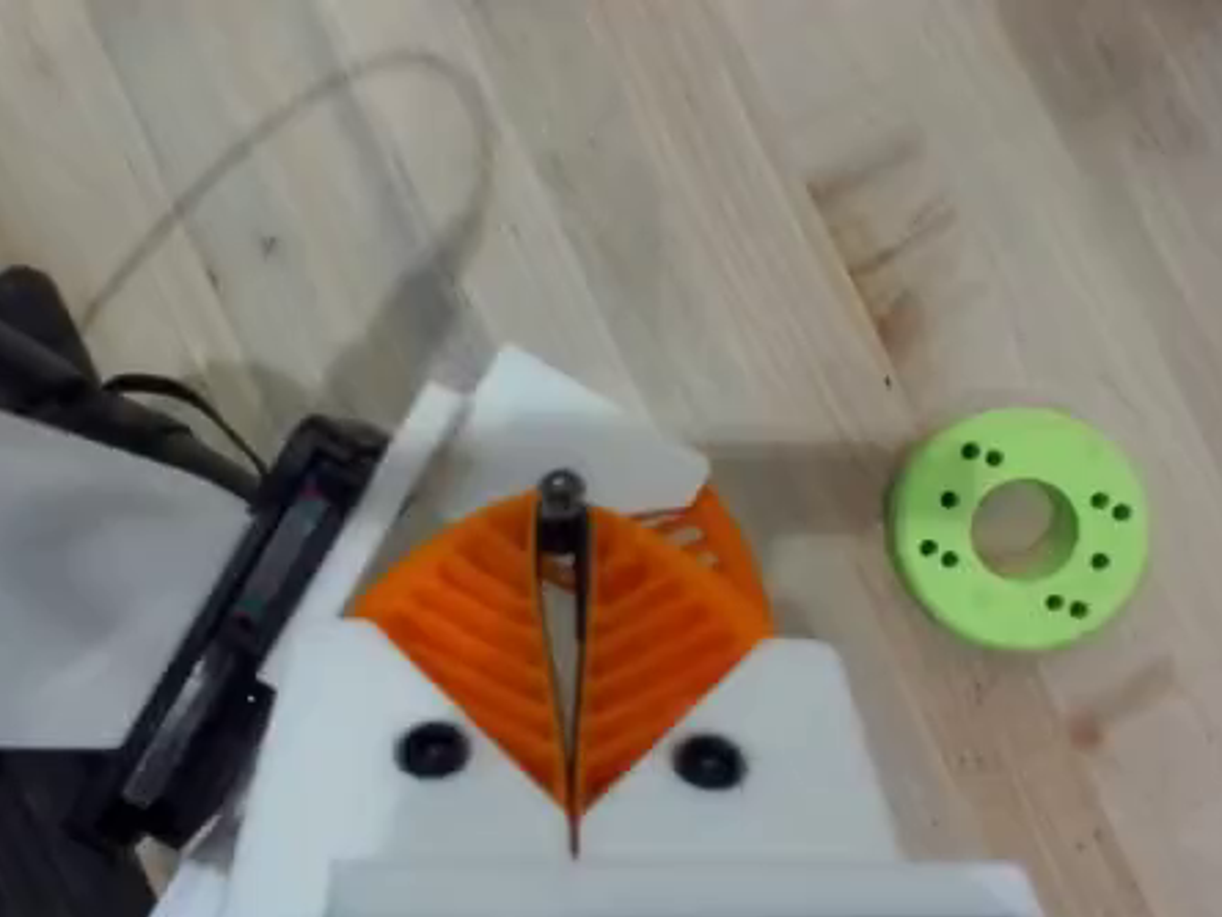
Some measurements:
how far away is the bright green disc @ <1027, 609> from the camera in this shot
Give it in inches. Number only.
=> 14.4
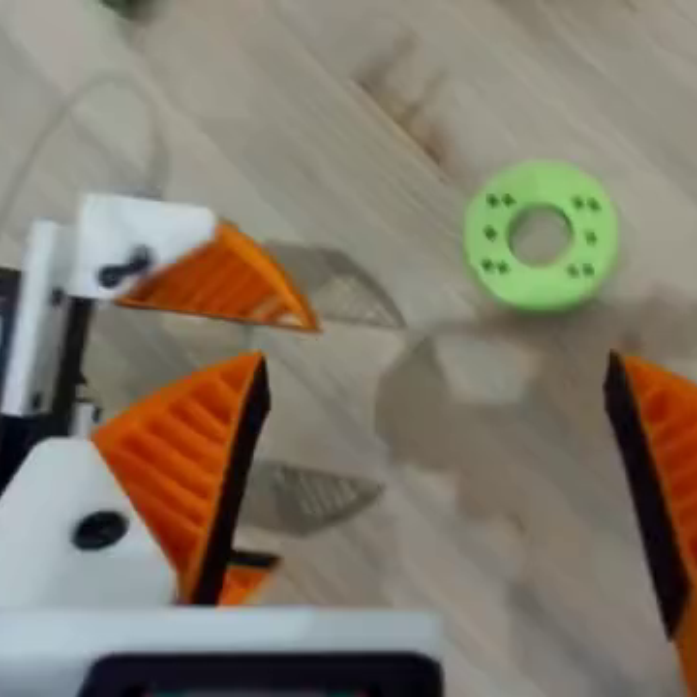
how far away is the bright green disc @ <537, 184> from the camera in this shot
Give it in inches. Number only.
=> 16.1
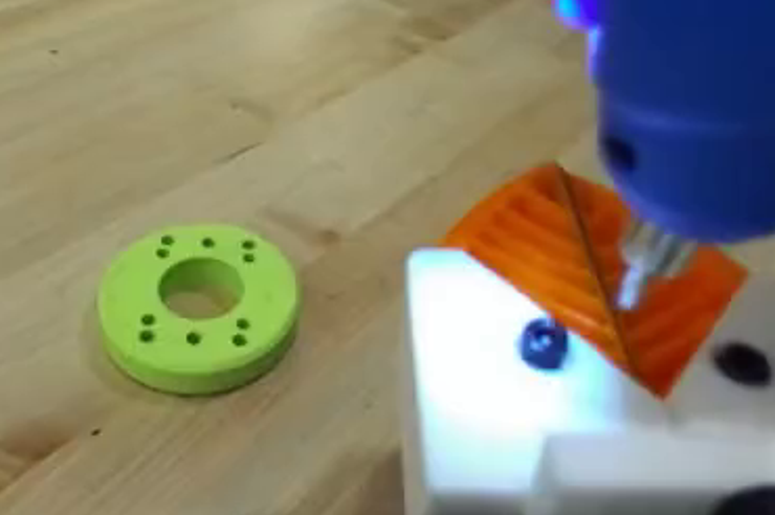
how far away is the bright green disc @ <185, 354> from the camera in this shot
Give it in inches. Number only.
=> 12.3
